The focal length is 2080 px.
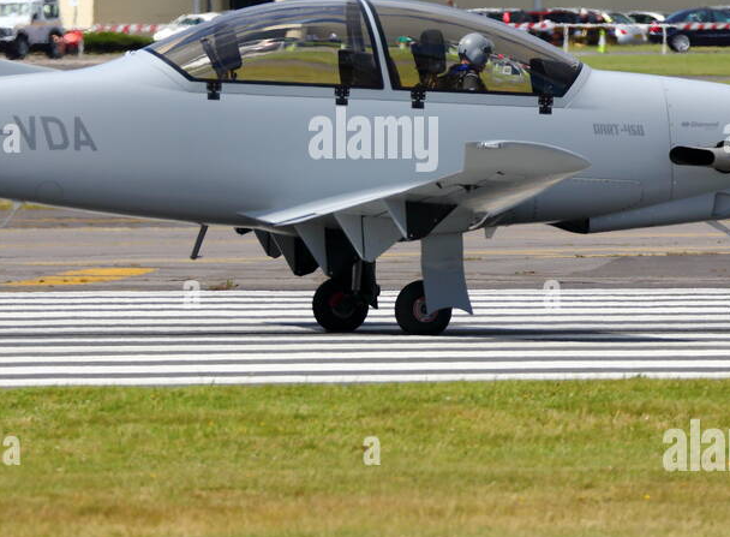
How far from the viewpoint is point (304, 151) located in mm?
16605

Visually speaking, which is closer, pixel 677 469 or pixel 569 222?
pixel 677 469

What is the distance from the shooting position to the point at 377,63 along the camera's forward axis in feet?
54.4

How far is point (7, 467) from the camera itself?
11.5 metres

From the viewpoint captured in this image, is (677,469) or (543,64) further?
(543,64)

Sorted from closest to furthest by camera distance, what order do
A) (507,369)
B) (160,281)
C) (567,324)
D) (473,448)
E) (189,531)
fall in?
(189,531)
(473,448)
(507,369)
(567,324)
(160,281)

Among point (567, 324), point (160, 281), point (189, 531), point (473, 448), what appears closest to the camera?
point (189, 531)

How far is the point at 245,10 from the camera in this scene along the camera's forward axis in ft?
55.8

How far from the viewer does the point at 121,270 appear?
891 inches

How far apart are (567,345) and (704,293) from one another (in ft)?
14.0

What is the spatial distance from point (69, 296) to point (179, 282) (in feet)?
4.96

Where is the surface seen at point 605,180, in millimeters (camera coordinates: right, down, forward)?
(1977, -720, 17087)

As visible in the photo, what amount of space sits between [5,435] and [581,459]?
3.42 m

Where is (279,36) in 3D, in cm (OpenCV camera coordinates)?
(-68, -185, 1656)

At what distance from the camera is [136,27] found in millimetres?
78640

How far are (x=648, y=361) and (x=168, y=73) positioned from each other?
14.5ft

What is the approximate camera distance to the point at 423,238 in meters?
16.9

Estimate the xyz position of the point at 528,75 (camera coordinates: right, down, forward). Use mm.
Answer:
(1335, -1574, 16919)

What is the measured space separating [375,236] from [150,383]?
2.89m

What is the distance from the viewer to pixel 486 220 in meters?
16.8

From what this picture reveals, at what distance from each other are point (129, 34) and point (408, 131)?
60.3m

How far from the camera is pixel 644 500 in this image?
1068 cm

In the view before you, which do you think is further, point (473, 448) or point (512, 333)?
point (512, 333)
